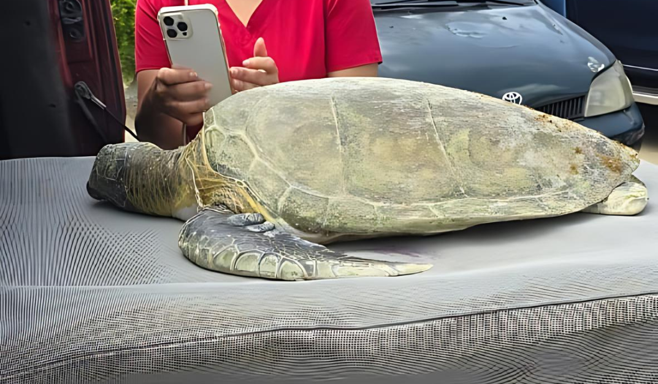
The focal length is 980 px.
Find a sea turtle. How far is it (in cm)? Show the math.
Position in the image: (359, 172)
Opposite edges: (91, 192), (636, 157)
Size in the image = sqrt((636 - 91)^2 + (192 - 157)^2) = 546 px
Actual size ≈ 75.2 cm
Distance = focal length * actual size / size in the image = 980 * 75.2 / 546 = 135.0 cm
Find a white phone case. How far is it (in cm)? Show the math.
Position in the image: (197, 45)
Opposite edges: (175, 7), (226, 97)
Size in the image = sqrt((226 - 175)^2 + (97 - 7)^2) = 103 px
Actual size ≈ 15.8 cm
Distance = focal length * actual size / size in the image = 980 * 15.8 / 103 = 150.3 cm
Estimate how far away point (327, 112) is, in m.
1.363
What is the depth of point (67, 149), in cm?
184.3
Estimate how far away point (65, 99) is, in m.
1.808
